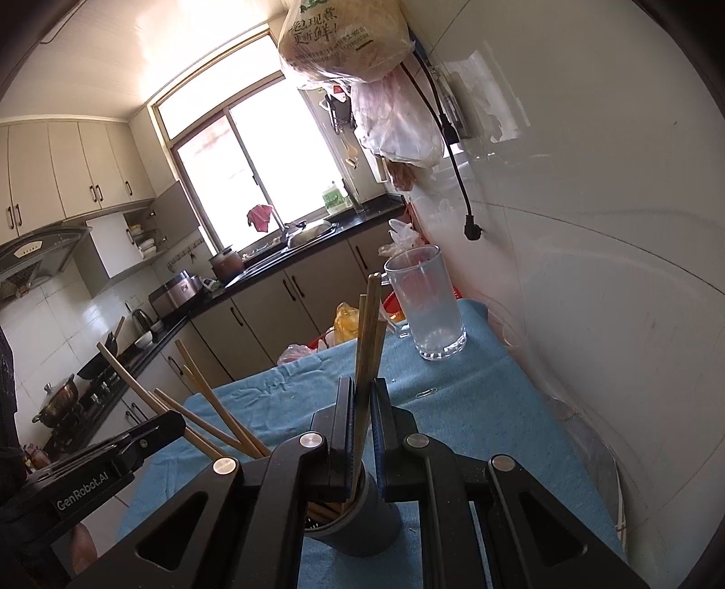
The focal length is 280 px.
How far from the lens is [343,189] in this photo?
1.77 m

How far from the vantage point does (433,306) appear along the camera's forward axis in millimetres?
361

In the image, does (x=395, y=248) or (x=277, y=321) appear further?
(x=277, y=321)

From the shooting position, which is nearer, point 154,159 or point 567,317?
point 567,317

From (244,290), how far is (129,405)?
2.884 ft

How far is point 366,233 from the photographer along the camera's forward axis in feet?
4.42

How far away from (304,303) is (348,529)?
1394mm

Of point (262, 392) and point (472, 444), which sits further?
point (262, 392)

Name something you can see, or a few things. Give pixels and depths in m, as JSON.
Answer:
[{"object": "utensil holder", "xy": [363, 530], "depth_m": 0.163}]

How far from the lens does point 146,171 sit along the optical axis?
5.078 feet

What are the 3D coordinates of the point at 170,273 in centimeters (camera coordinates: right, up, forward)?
(-155.8, 33.5, 192.6)

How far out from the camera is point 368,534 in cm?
16.8

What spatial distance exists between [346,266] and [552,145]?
1245 mm

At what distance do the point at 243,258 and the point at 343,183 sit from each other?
3.076 ft

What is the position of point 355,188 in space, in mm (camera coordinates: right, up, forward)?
(-11, 828, 1710)

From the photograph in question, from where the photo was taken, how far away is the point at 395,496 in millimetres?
63

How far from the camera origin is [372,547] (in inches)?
6.99

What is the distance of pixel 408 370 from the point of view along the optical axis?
401 millimetres
